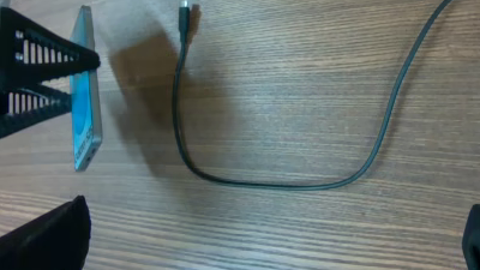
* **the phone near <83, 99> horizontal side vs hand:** left
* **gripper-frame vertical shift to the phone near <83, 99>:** 83 mm down
